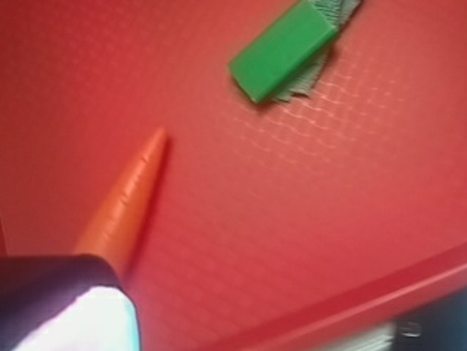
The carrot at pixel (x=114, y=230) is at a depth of 10.2 in.
